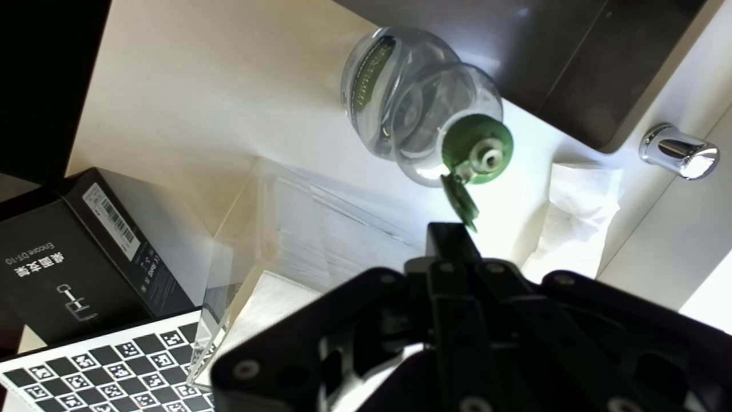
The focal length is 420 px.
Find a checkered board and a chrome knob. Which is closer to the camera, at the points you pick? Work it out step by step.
Checkered board: at (114, 367), depth ≈ 34.8 cm
Chrome knob: at (677, 152), depth ≈ 43.4 cm
Compare the depths: 34.8 < 43.4
Closer to the camera: checkered board
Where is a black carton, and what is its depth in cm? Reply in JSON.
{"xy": [86, 257], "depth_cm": 31.7}
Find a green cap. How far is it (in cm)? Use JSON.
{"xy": [474, 143], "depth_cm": 17.6}
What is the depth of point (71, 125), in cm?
105.9
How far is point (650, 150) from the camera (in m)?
0.460
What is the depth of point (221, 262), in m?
0.357
